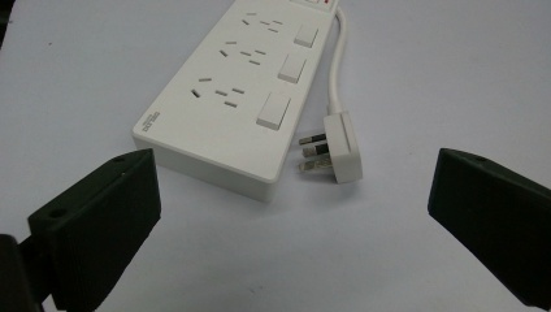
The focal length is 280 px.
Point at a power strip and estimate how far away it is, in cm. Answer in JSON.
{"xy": [217, 125], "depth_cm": 16.4}
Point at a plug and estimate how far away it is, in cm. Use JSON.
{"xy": [339, 151], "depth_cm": 15.6}
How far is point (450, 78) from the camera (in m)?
0.263
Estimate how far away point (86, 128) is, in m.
0.179
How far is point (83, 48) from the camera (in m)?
0.217
